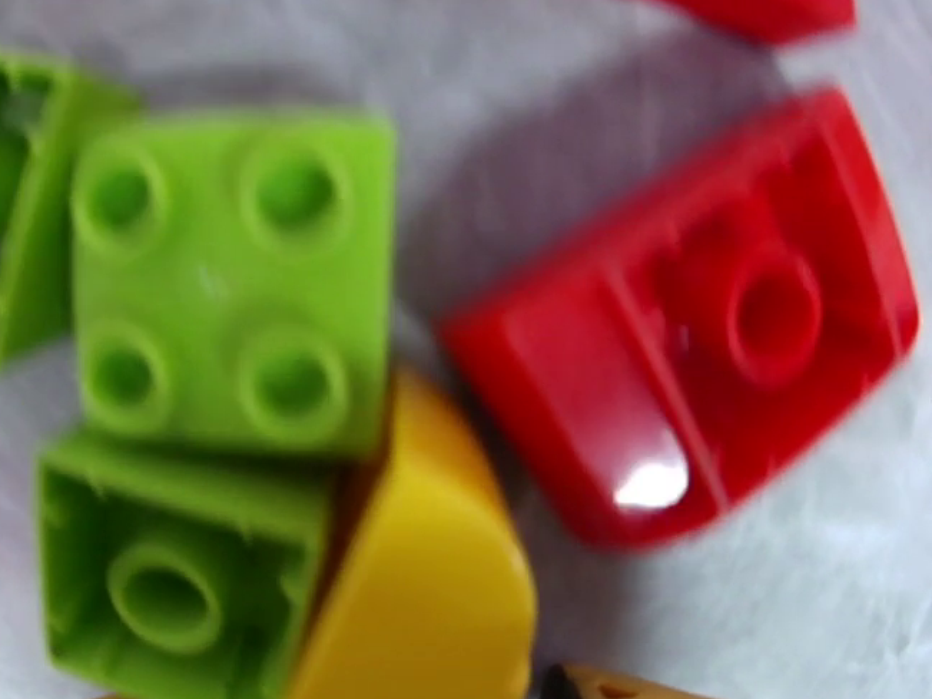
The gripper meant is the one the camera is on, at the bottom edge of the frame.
the 3d offset from hand to the green brick at pixel 236,232 in hand frame
Answer in a sentence.
Move 0.6 inches left, 2.9 inches up and 0.3 inches back.
